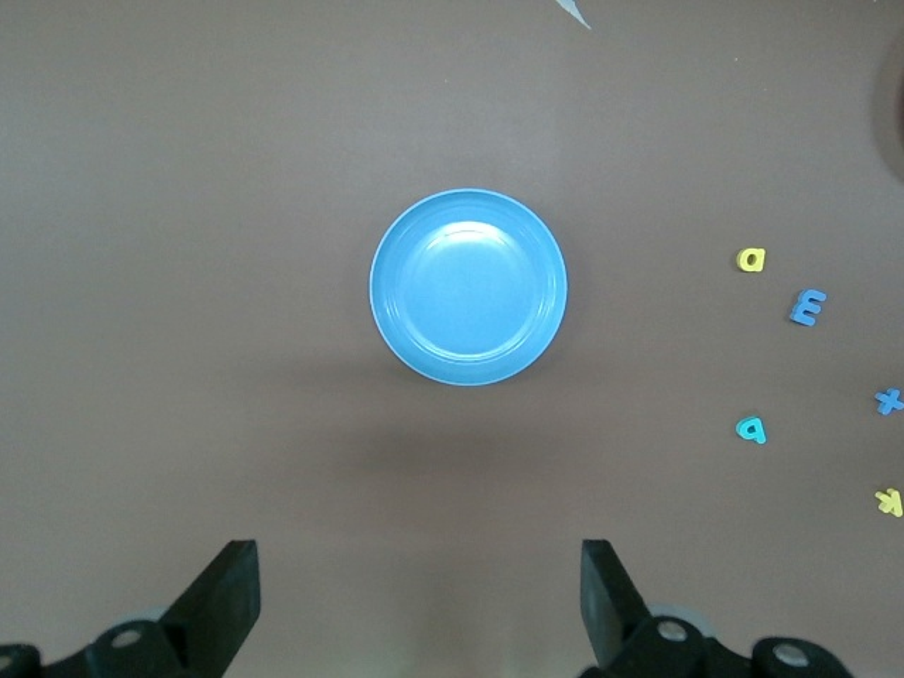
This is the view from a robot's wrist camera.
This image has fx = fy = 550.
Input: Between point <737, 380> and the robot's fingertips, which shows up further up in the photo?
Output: point <737, 380>
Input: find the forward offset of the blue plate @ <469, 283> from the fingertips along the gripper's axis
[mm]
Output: approximately 411 mm
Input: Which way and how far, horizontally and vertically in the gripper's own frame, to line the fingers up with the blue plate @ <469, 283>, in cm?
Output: 2.3 cm right, 9.0 cm up
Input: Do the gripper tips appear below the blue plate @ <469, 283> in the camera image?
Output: yes
